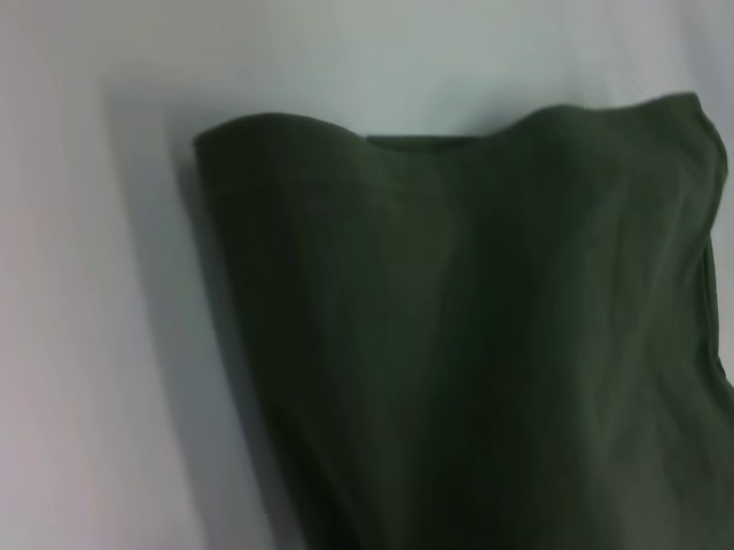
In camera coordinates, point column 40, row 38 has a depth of 0.171 meters.
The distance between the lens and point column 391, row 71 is 0.258 meters.
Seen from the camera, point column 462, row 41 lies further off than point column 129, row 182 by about 0.114 meters.
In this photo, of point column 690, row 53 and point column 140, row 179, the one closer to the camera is point column 140, row 179.
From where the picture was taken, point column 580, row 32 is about 0.377 meters away.
